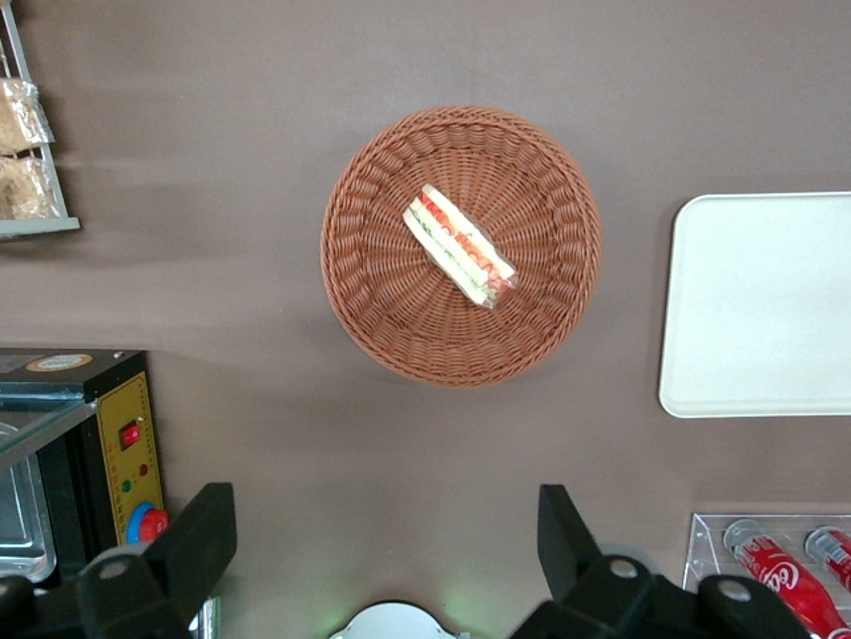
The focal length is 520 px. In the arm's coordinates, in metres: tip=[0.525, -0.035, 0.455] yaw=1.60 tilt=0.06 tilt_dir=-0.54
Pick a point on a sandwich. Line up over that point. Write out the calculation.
Sandwich: pixel (460, 248)
Spot straight below the gripper: (427, 290)
Error right in the picture ≈ 0.035 m
Error up in the picture ≈ 0.054 m
Picture right, in the arm's axes = (cos(yaw), sin(yaw)) = (cos(1.60), sin(1.60)) = (-0.029, 1.000)
Picture up, in the arm's axes = (-sin(yaw), cos(yaw)) = (-1.000, -0.029)
Move = error right * picture right + error up * picture up = 0.035 * (-0.029, 1.000) + 0.054 * (-1.000, -0.029) = (-0.055, 0.033) m
Goal = tip + move = (0.525, -0.035) + (-0.055, 0.033) = (0.470, -0.002) m
Length of the move = sqrt((-0.055)^2 + 0.033^2) = 0.064 m
Lined up before the move (within 0.02 m)? 0.064 >= 0.02, so no
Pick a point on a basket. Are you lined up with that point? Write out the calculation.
Basket: pixel (359, 286)
Spot straight below the gripper: (427, 290)
Error right in the picture ≈ -0.076 m
Error up in the picture ≈ 0.007 m
Picture right, in the arm's axes = (cos(yaw), sin(yaw)) = (cos(1.60), sin(1.60)) = (-0.029, 1.000)
Picture up, in the arm's axes = (-sin(yaw), cos(yaw)) = (-1.000, -0.029)
Move = error right * picture right + error up * picture up = -0.076 * (-0.029, 1.000) + 0.007 * (-1.000, -0.029) = (-0.005, -0.076) m
Goal = tip + move = (0.525, -0.035) + (-0.005, -0.076) = (0.520, -0.111) m
Length of the move = sqrt((-0.005)^2 + (-0.076)^2) = 0.076 m
Lined up (within 0.02 m)? 0.076 >= 0.02, so no
